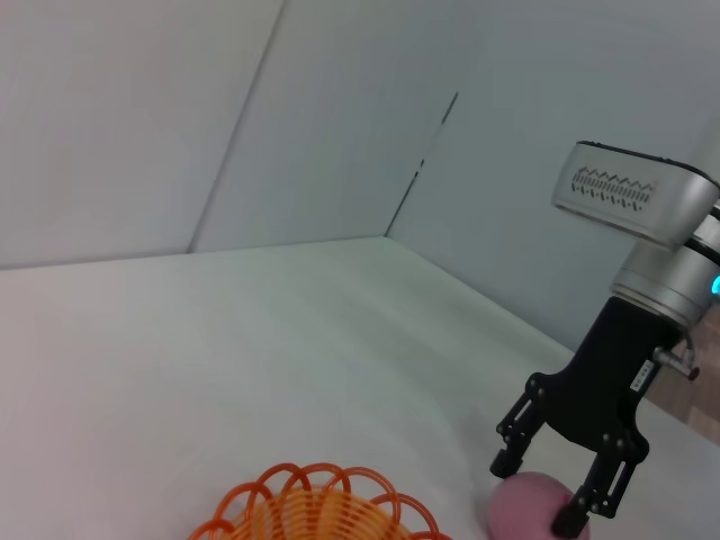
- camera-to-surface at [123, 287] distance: 519 mm.
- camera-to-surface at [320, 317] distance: 619 mm.
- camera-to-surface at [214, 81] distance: 519 mm.
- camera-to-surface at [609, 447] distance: 383 mm.
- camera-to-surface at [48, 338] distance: 429 mm.
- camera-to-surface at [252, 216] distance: 661 mm.
